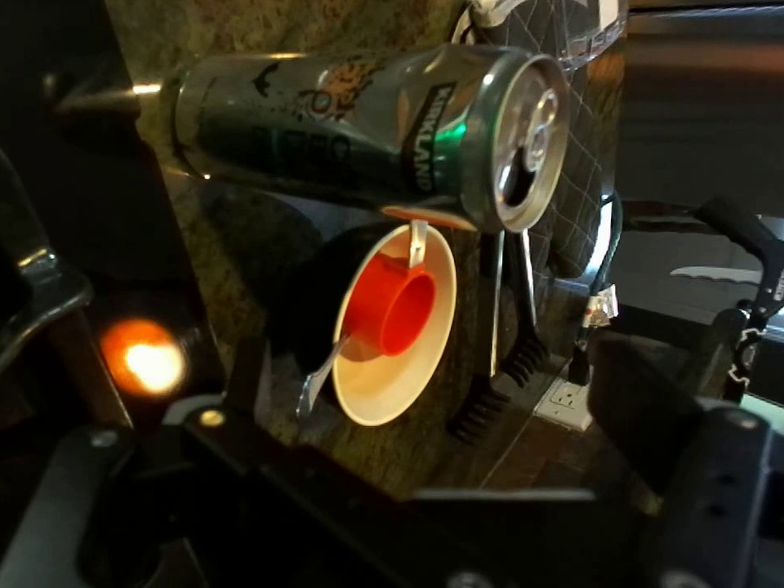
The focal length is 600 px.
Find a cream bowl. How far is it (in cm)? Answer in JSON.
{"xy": [389, 401], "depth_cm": 34.0}
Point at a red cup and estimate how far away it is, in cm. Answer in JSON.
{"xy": [397, 314], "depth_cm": 33.6}
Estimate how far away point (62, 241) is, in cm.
24.0
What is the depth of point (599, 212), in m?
0.631
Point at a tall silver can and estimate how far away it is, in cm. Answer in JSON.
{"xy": [361, 130], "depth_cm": 19.5}
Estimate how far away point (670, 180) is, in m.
1.871
